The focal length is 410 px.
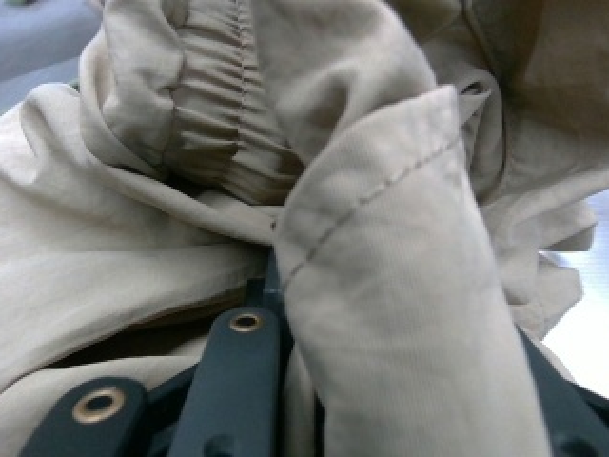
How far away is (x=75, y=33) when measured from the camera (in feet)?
5.966

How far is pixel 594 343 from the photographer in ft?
1.290

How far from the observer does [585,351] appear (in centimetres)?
38.7

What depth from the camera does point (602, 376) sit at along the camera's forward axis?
374 millimetres

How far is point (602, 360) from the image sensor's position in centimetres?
38.3

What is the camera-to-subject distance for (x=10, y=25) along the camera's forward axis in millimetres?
1804

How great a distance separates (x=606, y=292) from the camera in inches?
16.90

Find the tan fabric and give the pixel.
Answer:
(379,286)
